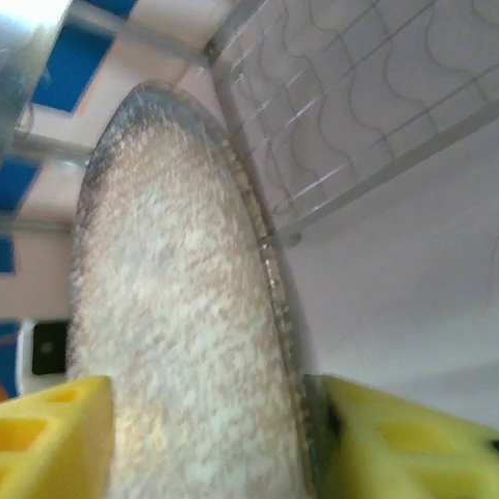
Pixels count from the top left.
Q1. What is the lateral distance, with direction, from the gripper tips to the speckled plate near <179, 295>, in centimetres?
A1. 1.1 cm left

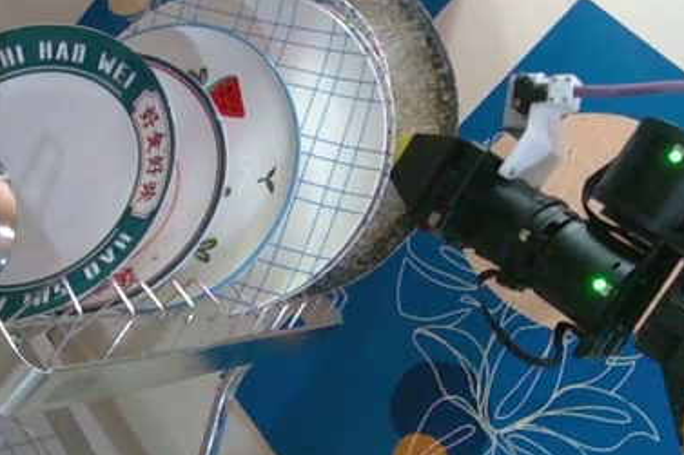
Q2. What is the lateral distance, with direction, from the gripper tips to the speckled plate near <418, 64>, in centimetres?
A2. 6.9 cm right

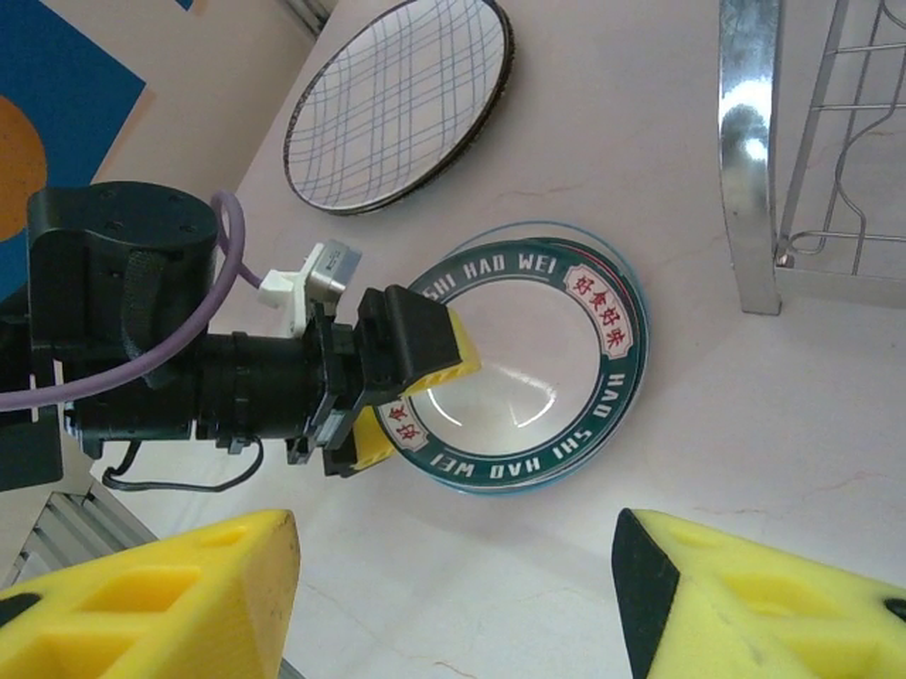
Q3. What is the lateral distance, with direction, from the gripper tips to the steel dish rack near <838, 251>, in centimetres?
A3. 21.9 cm right

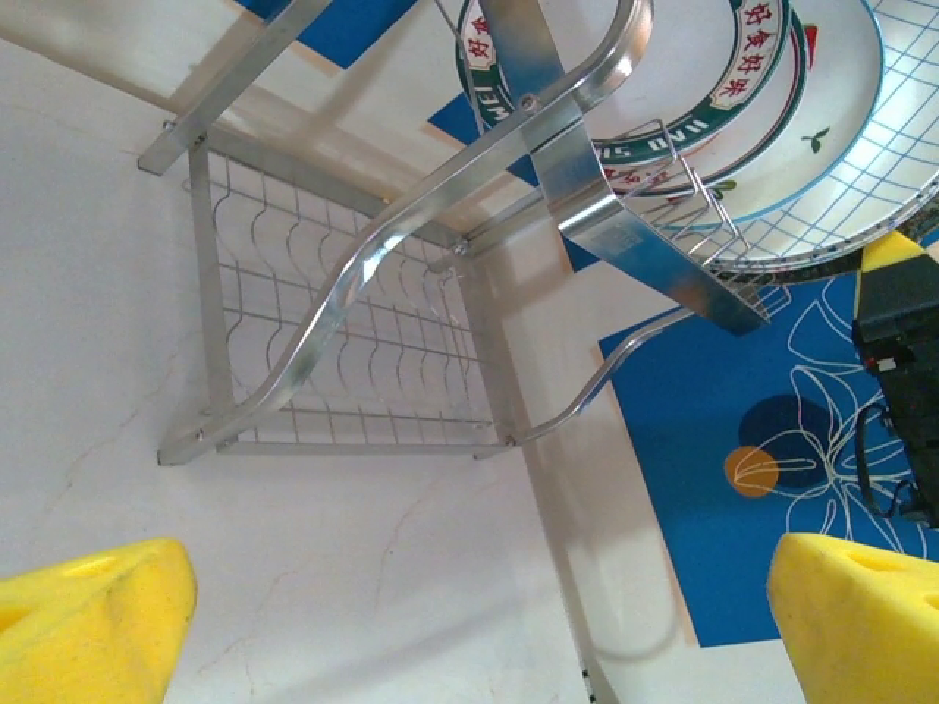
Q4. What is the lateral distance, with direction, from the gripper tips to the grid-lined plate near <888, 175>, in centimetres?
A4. 26.1 cm right

